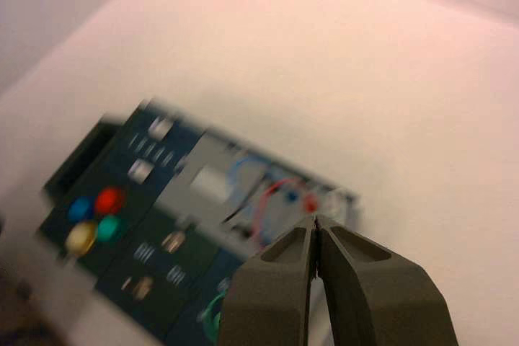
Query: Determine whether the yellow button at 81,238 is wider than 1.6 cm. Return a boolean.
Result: true
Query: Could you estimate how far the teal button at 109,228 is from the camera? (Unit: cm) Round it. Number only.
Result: 33
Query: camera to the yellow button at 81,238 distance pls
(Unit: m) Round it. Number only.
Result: 0.33
